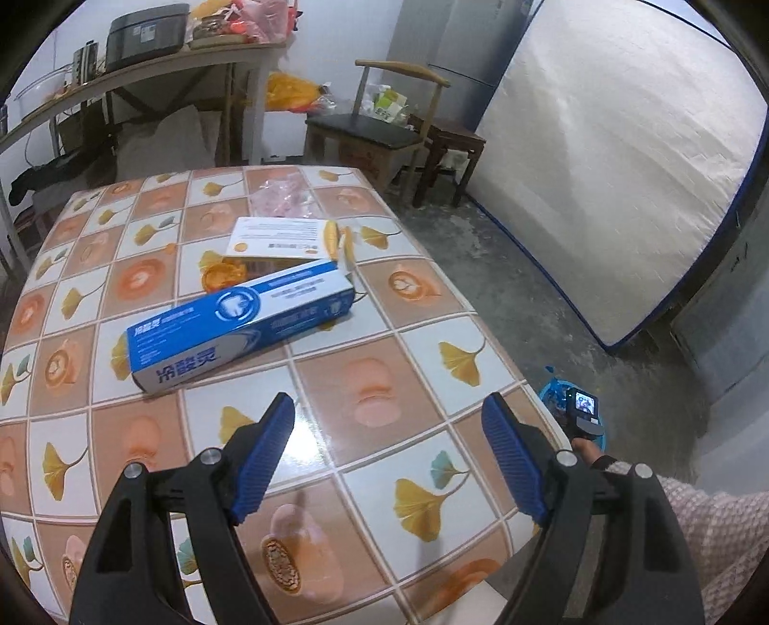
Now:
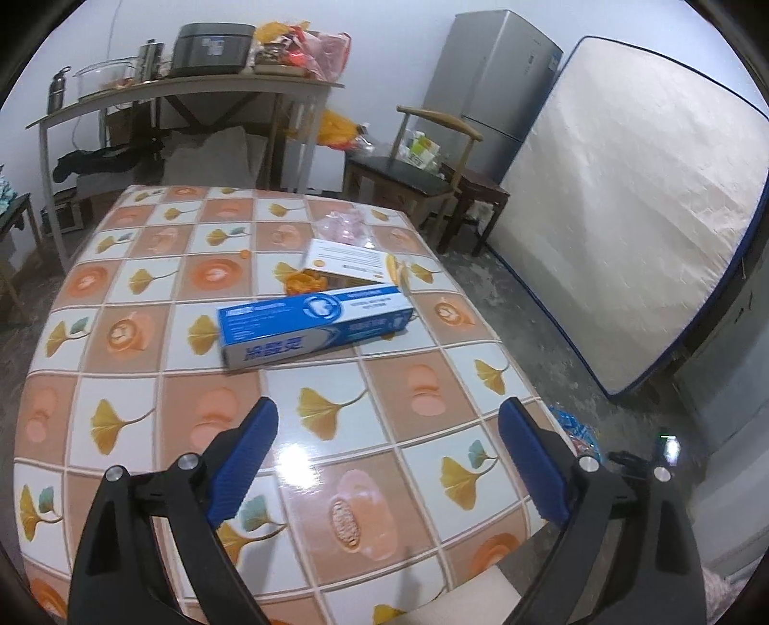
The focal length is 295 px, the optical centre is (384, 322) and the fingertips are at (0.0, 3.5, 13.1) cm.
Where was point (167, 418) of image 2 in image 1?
[100, 456]
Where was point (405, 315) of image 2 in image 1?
[345, 297]
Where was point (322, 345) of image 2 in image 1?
[242, 350]
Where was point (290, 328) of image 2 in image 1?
[199, 339]
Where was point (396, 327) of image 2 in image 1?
[336, 313]
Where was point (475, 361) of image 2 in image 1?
[439, 344]
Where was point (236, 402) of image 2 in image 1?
[158, 431]
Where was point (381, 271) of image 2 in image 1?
[316, 244]
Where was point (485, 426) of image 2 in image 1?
[453, 431]
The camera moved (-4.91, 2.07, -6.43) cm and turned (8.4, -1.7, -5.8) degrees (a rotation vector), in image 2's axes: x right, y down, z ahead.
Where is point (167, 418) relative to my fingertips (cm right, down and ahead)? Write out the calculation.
Same point in image 1: (100, 456)
Lens distortion: too large to triangulate
Depth by eye ~ 18.1 cm
Right of the camera ~ -17.5 cm
Down from the camera ~ 7.7 cm
From the fingertips = (right, down, depth) - fingertips = (-17.5, 7.7, 18.1) - (0.0, 3.5, 13.1) = (-17.5, 4.2, 5.0) cm
Is that point where the fingertips would close? no
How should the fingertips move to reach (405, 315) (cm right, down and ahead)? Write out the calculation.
Same point in image 1: (345, 297)
Lens distortion: small
Corrected for the turn = (345, 297) rotated by (-8.4, 1.7, 5.8) degrees = (354, 337)
Parallax in x = 354 - 405 = -51 px
Pixels from centre = 354 - 384 = -30 px
Depth = (focal length * move right - pixels from centre * move ahead) / parallax = (295 * (-4.91) - (-30) * (-6.43)) / (-51) = (-1448.45 - 192.9) / (-51) = -1641.35 / (-51) = 32.2 cm
Right of the camera = (x - centre x) * depth / focal length = (405 - 384) * 32.2 / 295 = 2.3 cm
Down from the camera = (y - centre y) * depth / focal length = (315 - 322) * 32.2 / 295 = -0.8 cm
From the fingertips = (right, down, depth) - fingertips = (2.3, -0.8, 32.2) - (0.0, 3.5, 13.1) = (2.3, -4.3, 19.1) cm
Is that point where the fingertips would close? no
